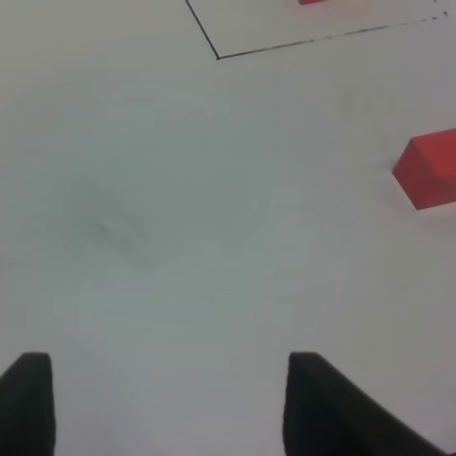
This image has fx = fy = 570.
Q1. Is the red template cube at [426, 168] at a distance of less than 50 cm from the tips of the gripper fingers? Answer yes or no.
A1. yes

